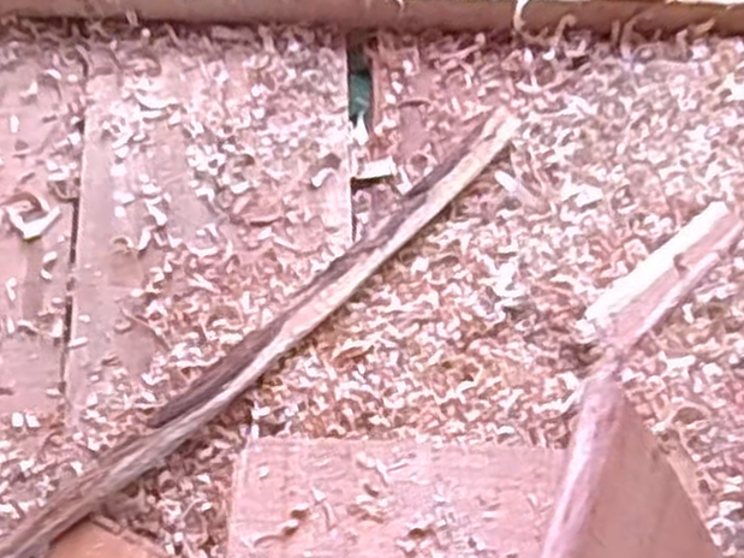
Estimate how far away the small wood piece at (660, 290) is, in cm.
60.4
